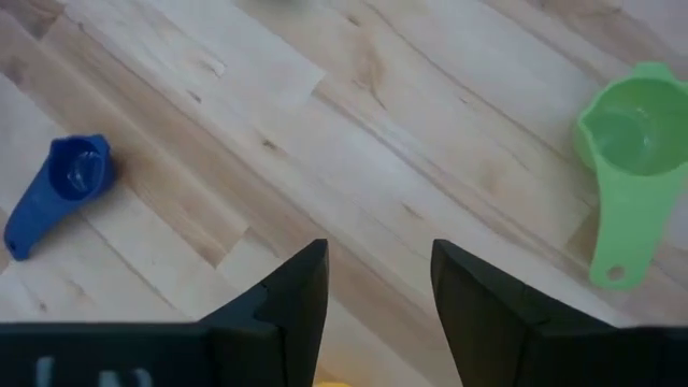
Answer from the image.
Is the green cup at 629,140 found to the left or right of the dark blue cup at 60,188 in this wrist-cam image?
Right.
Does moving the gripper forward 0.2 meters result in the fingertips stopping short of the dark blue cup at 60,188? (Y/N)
N.
